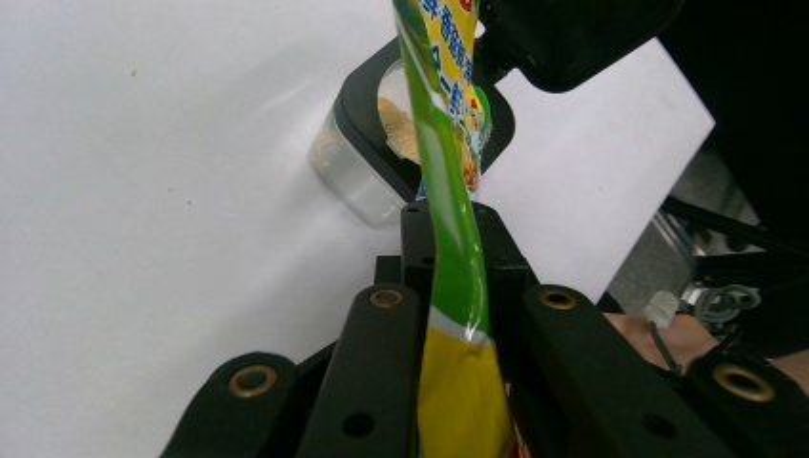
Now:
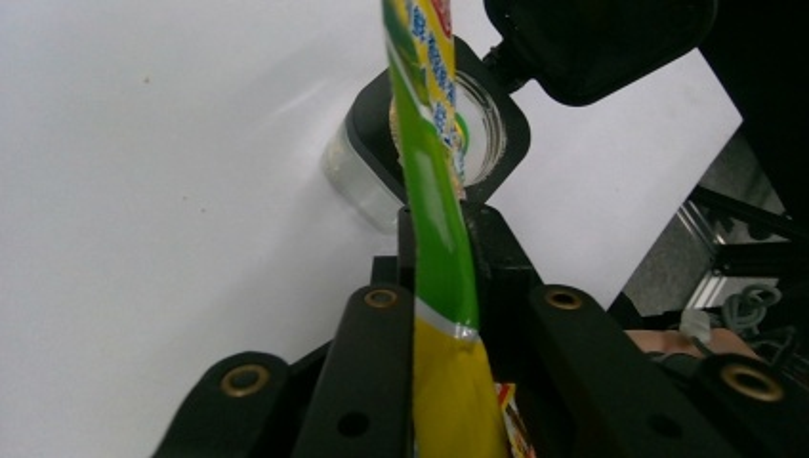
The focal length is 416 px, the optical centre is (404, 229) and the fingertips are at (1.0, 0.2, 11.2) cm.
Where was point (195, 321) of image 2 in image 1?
[185, 320]
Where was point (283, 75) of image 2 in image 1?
[270, 72]
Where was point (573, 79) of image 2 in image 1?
[554, 65]
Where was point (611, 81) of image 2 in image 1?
[590, 65]
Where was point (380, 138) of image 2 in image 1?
[372, 128]
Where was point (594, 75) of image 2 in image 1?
[573, 61]
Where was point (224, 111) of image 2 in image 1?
[211, 105]
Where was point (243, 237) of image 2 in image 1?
[231, 231]
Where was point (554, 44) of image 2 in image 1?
[534, 32]
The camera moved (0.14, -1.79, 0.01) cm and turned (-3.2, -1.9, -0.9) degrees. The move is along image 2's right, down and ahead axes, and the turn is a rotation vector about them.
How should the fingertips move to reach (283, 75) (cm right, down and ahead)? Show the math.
Match in image 1: (270, 72)
Lens distortion: small
With the camera's turn undone = (270, 72) rotated by (3.2, 1.9, 0.9) degrees = (285, 45)
Shift in y = 45 - 75 = -30 px
Pixels from centre = 45 - 229 = -184 px
Depth = (focal length · move down - pixels from centre · move ahead) / shift = (416 · (-1.79) - (-184) · 0.01) / (-30) = (-744.64 - (-1.84)) / (-30) = -742.8 / (-30) = 24.8 cm
Right of the camera = (x - centre x) · depth / focal length = (283 - 404) · 24.8 / 416 = -7.2 cm
Down from the camera = (y - centre y) · depth / focal length = (75 - 229) · 24.8 / 416 = -9.2 cm
From the fingertips = (right, down, depth) - fingertips = (-7.2, -9.2, 24.8) - (1.0, 0.2, 11.2) = (-8.2, -9.4, 13.6) cm
Between the fingers? no
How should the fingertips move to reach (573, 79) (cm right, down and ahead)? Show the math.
Match in image 1: (554, 65)
Lens distortion: small
With the camera's turn undone = (554, 65) rotated by (3.2, 1.9, 0.9) degrees = (576, 38)
Shift in y = 38 - 79 = -41 px
Pixels from centre = 38 - 229 = -191 px
Depth = (focal length · move down - pixels from centre · move ahead) / shift = (416 · (-1.79) - (-191) · 0.01) / (-41) = (-744.64 - (-1.91)) / (-41) = -742.73 / (-41) = 18.1 cm
Right of the camera = (x - centre x) · depth / focal length = (573 - 404) · 18.1 / 416 = 7.4 cm
Down from the camera = (y - centre y) · depth / focal length = (79 - 229) · 18.1 / 416 = -6.5 cm
From the fingertips = (right, down, depth) - fingertips = (7.4, -6.5, 18.1) - (1.0, 0.2, 11.2) = (6.4, -6.7, 6.9) cm
Between the fingers? no
